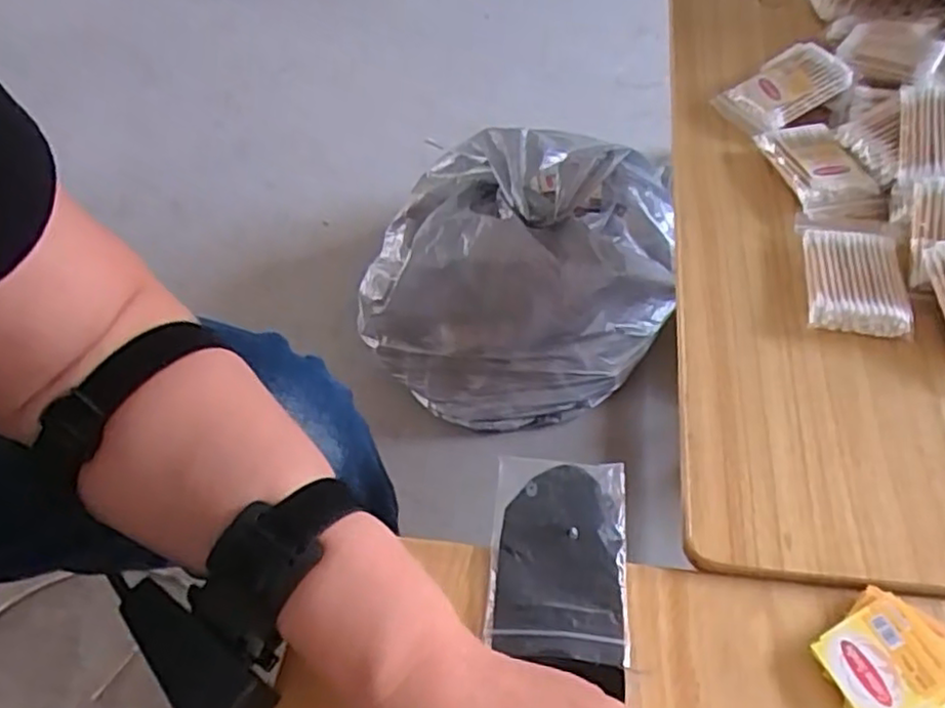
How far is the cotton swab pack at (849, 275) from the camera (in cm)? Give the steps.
Edge pixels: (805, 284), (906, 285)
Real size ≈ 6.3 cm
Size in pixels = sqrt((906 - 805)^2 + (285 - 284)^2) = 101 px
Focal length ≈ 700 px
Depth = focal length * real size / size in pixels = 700 * 6.3 / 101 = 43.7 cm
